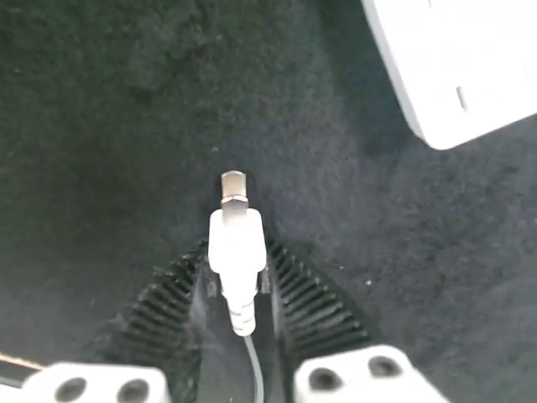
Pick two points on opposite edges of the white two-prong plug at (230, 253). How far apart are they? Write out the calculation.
True span ≈ 1.7 cm
Edge pixels: (208, 253), (266, 253)
Span in the image = 266 - 208 = 58 px
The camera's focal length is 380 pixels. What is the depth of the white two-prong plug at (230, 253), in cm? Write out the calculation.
Distance = focal length * true span / span in the image = 380 * 1.7 / 58 = 11.1 cm
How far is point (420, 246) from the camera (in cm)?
12.0
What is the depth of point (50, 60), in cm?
9.6
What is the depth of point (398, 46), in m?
0.076
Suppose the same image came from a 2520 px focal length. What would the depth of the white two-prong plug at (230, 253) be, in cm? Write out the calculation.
Distance = focal length * true span / span in the image = 2520 * 1.7 / 58 = 73.9 cm
